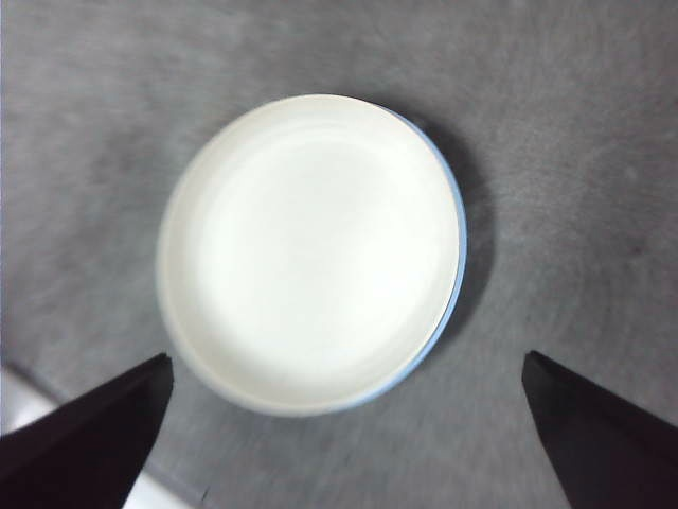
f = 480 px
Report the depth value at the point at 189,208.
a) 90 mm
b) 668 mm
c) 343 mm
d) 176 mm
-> c) 343 mm
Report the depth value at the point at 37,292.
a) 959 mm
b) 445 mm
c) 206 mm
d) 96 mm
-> b) 445 mm
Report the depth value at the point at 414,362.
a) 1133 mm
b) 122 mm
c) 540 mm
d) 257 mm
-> d) 257 mm
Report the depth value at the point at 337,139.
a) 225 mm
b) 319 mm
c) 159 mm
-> b) 319 mm
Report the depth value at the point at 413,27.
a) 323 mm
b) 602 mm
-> a) 323 mm
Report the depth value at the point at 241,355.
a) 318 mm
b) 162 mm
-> a) 318 mm
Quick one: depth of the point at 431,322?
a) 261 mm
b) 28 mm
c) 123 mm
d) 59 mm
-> a) 261 mm
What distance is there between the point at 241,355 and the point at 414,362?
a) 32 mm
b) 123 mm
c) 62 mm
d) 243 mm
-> b) 123 mm
